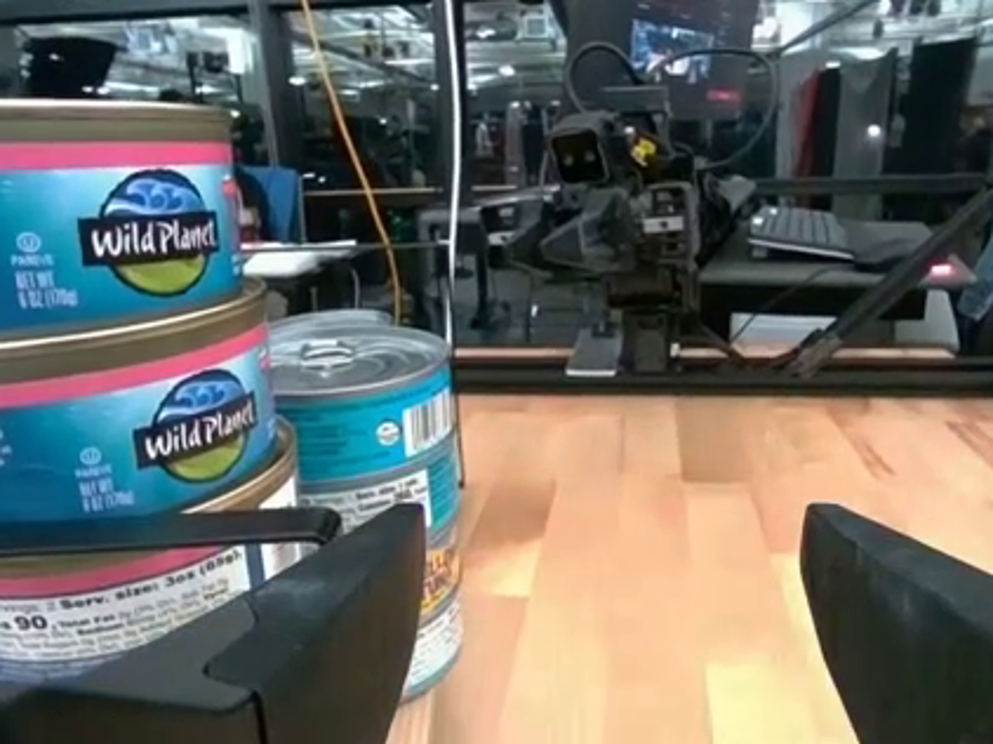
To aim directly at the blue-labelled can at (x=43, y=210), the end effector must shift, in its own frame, up.
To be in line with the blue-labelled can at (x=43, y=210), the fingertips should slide 10.2 cm left.
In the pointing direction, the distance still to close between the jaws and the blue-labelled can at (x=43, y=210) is 4.3 cm.
